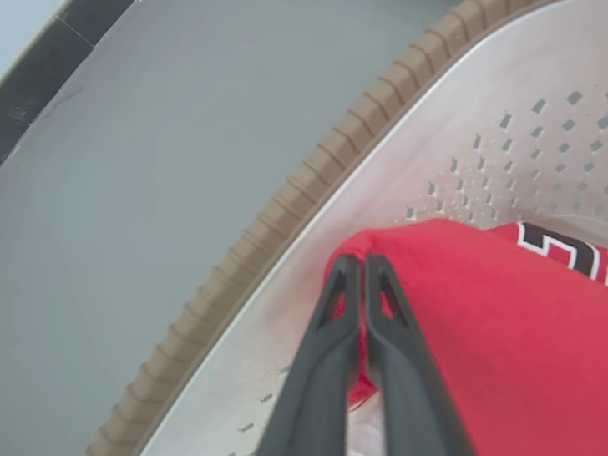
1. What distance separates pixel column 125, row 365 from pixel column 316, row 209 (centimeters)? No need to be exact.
approximately 29 cm
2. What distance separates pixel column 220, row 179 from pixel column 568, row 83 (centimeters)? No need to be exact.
approximately 28 cm
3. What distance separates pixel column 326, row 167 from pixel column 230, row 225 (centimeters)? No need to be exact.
approximately 23 cm
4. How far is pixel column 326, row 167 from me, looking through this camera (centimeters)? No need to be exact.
approximately 11 cm
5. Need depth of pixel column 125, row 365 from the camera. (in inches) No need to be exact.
approximately 13 in
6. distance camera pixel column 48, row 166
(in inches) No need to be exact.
approximately 18 in
